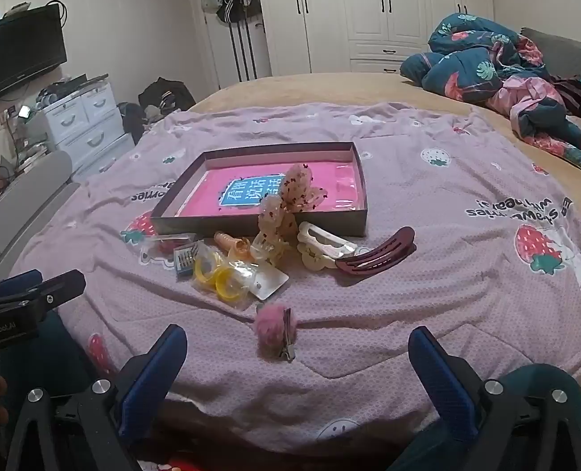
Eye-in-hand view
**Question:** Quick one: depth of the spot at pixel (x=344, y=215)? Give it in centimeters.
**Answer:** Maybe 32.2 cm.

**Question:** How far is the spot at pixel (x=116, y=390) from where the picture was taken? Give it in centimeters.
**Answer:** About 6.3 cm from the camera.

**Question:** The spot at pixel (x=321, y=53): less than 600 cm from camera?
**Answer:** Yes

